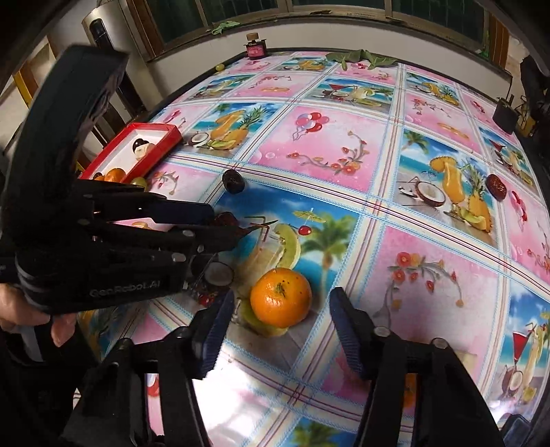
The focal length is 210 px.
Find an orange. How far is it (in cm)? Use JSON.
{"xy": [281, 295], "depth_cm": 11.0}
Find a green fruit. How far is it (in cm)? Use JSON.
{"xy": [260, 328], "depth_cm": 13.2}
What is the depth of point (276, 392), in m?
0.11
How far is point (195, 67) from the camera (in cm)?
122.2
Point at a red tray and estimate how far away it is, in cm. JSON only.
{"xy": [117, 154], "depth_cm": 31.0}
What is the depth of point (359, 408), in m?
0.09
